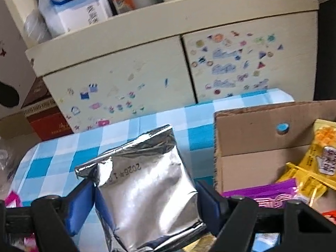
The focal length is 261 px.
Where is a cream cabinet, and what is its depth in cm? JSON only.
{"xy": [182, 63], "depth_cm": 43.3}
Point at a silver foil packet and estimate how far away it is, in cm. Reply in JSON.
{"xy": [147, 196], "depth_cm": 12.3}
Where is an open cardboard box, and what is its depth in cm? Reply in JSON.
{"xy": [248, 133], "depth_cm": 32.6}
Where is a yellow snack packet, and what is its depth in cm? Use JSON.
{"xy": [328, 158], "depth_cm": 25.1}
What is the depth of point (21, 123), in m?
1.12
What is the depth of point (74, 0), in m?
0.39
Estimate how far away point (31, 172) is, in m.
0.48
